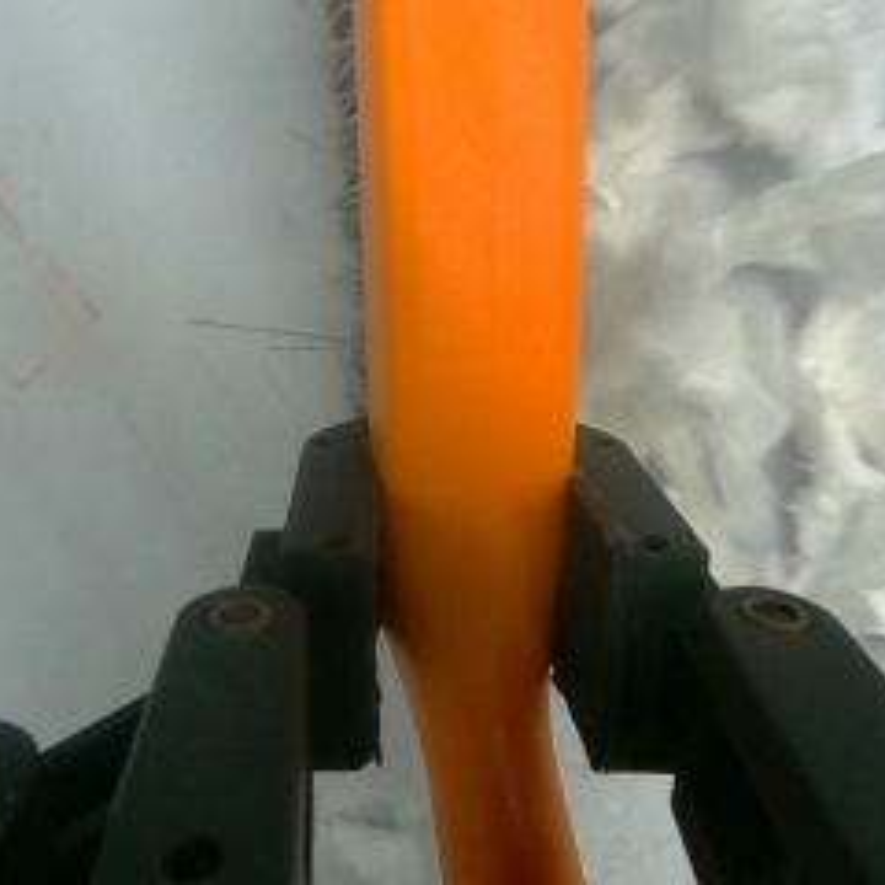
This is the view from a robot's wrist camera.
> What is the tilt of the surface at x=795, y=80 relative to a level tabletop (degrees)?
2
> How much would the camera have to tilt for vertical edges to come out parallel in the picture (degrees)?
88
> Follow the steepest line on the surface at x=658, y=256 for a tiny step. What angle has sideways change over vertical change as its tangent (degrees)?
57
